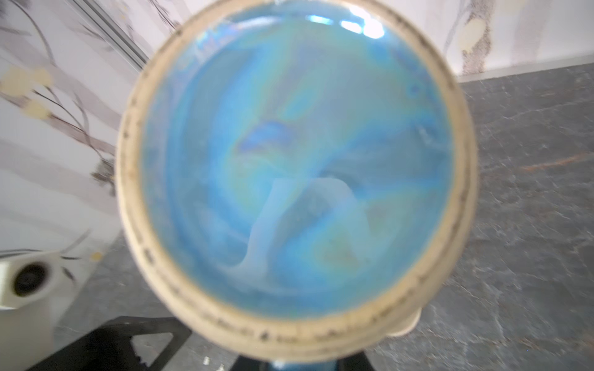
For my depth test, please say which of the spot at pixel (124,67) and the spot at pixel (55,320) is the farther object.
the spot at pixel (124,67)
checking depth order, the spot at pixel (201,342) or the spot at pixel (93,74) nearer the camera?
the spot at pixel (201,342)
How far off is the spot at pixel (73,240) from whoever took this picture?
0.534 m
